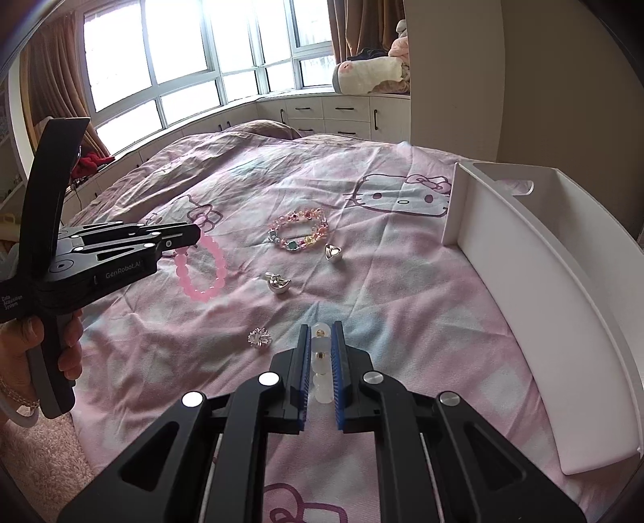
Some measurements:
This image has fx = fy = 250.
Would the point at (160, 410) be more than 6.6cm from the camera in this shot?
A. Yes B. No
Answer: A
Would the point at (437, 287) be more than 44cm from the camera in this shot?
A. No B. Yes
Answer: A
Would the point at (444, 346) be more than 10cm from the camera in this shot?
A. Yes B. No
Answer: A
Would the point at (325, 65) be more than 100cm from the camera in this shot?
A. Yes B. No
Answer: A
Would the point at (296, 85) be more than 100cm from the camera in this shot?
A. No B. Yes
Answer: B
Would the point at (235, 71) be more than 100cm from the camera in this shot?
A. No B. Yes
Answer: B
